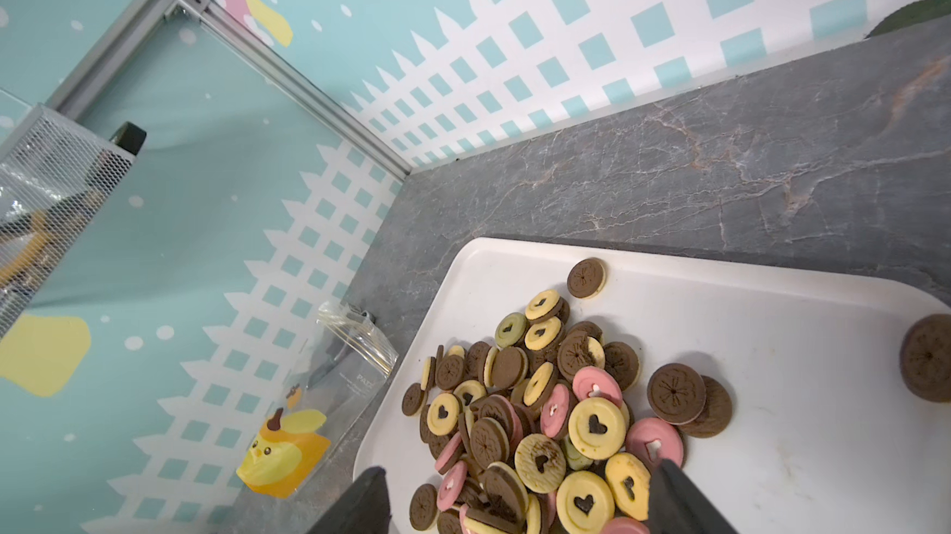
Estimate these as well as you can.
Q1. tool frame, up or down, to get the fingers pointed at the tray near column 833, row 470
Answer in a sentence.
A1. It's down.

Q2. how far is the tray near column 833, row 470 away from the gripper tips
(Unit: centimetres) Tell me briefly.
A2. Around 15 cm to the tray.

